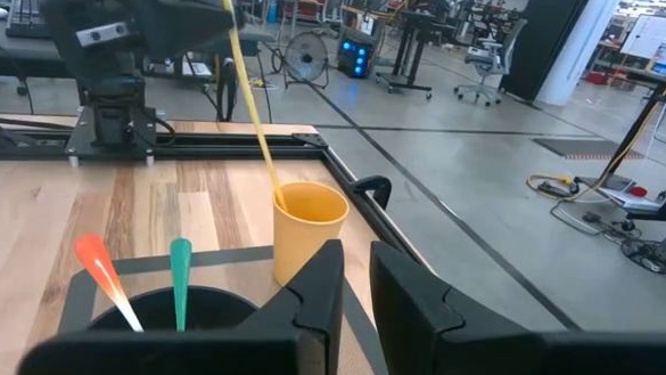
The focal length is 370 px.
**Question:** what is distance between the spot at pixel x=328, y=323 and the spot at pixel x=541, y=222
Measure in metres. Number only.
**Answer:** 2.85

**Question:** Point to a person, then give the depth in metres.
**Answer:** Person not visible.

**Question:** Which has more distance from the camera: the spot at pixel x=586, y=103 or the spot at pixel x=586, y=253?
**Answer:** spot at pixel x=586, y=103

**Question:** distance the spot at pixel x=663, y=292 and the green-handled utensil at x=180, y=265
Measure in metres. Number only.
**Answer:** 2.73

